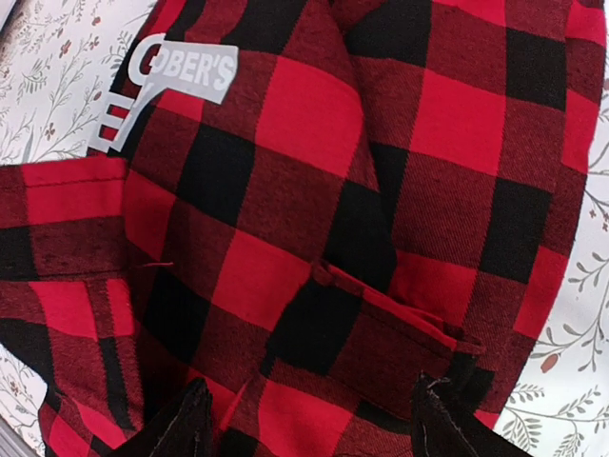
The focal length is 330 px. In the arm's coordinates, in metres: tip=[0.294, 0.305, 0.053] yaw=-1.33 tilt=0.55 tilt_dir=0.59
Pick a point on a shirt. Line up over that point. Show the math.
Shirt: pixel (330, 248)
Going straight down, the gripper lands at: (322, 368)
Gap right in the image ~ 0.004 m
Gap up in the image ~ 0.046 m
Image right, in the arm's axes = (cos(yaw), sin(yaw)) = (cos(-1.33), sin(-1.33)) = (0.238, -0.971)
Image up, in the arm's axes = (-sin(yaw), cos(yaw)) = (0.971, 0.238)
Move = gap right * image right + gap up * image up = 0.004 * (0.238, -0.971) + 0.046 * (0.971, 0.238) = (0.046, 0.007) m
New position = tip + move = (0.294, 0.305) + (0.046, 0.007) = (0.340, 0.312) m
Distance to move = sqrt(0.046**2 + 0.007**2) = 0.047 m
Already lined up (within 0.02 m)? 0.047 >= 0.02, so no
